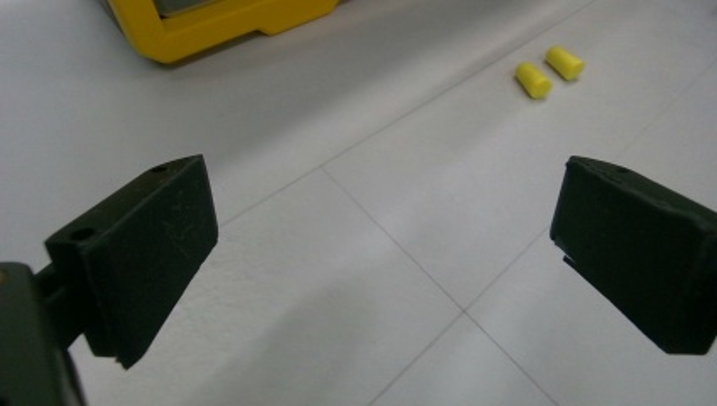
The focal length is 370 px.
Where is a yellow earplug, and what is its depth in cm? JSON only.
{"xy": [536, 83], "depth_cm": 20.9}
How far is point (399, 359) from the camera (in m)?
0.13
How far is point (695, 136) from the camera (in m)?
0.21
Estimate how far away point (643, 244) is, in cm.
6.8
